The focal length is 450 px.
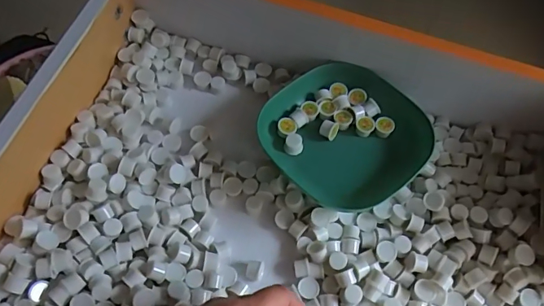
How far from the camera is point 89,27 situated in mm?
397

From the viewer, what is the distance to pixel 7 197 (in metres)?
0.362

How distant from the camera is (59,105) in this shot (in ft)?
1.284

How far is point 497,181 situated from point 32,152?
0.408 m

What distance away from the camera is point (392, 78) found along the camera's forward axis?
464mm

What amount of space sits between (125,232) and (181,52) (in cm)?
20.0

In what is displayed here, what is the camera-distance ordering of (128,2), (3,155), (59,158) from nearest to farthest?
(3,155), (59,158), (128,2)

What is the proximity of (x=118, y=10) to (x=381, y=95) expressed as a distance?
0.862ft

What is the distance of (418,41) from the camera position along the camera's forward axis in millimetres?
457

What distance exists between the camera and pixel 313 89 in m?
0.440

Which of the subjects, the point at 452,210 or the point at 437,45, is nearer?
the point at 452,210

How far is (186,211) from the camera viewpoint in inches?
15.52

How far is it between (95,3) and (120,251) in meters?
0.217

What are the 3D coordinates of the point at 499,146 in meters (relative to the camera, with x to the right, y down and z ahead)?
(0.216, -0.007, 0.431)

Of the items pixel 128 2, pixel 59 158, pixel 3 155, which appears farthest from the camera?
pixel 128 2

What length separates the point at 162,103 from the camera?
1.472ft

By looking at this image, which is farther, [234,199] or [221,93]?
[221,93]

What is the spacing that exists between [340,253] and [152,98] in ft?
0.762

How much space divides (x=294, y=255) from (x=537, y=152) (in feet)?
0.798

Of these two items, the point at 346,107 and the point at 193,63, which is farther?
the point at 193,63

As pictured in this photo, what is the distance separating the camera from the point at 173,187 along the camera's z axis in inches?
16.01

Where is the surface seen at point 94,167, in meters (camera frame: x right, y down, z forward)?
(-0.153, 0.012, 0.394)

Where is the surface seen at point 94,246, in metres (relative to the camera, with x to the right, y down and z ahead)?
(-0.141, 0.075, 0.362)
